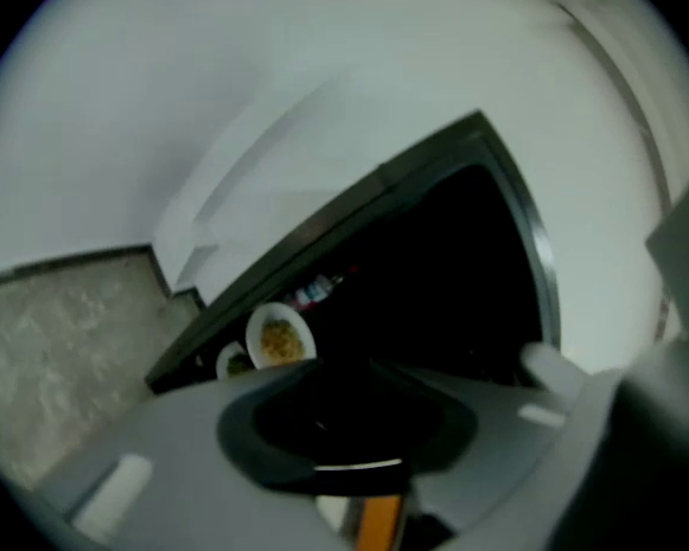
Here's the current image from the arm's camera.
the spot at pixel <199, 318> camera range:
188 millimetres
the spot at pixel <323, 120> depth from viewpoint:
419 millimetres
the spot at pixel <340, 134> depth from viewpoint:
424 millimetres
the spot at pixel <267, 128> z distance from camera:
419 millimetres
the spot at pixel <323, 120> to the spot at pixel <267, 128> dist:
169 millimetres
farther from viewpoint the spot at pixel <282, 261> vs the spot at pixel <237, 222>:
the spot at pixel <237, 222>
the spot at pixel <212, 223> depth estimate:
587 millimetres
